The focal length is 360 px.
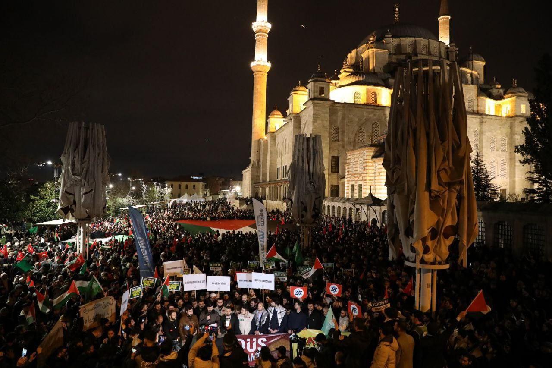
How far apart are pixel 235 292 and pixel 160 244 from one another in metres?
7.33

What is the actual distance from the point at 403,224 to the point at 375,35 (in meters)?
51.3

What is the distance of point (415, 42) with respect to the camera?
4994 centimetres

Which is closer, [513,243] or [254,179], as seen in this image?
[513,243]

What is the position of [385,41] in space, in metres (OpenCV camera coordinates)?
(15.26, -19.92, 50.19)

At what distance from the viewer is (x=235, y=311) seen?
6.96 metres

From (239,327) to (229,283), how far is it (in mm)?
1150

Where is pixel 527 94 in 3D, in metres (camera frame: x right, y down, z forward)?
(31.17, -11.08, 44.62)

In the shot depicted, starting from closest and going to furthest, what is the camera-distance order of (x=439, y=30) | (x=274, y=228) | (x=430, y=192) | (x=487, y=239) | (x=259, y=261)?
(x=430, y=192) < (x=259, y=261) < (x=487, y=239) < (x=274, y=228) < (x=439, y=30)

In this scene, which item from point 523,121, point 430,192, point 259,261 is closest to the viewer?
point 430,192

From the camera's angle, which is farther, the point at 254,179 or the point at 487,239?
the point at 254,179

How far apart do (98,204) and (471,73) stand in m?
52.3

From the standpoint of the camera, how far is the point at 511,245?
13078mm

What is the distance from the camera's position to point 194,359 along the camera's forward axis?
4.74m

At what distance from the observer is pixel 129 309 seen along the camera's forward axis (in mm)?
7156

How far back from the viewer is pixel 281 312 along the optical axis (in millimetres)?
7211

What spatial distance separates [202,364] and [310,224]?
27.8 ft

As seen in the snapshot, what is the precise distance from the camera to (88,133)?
10.2m

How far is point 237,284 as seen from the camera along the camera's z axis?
870 cm

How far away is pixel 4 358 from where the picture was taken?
449 centimetres

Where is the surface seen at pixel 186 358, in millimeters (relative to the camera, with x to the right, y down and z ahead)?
(-1357, 2642, 5453)

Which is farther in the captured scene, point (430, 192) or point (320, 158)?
point (320, 158)

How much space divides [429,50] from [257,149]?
28.7 metres
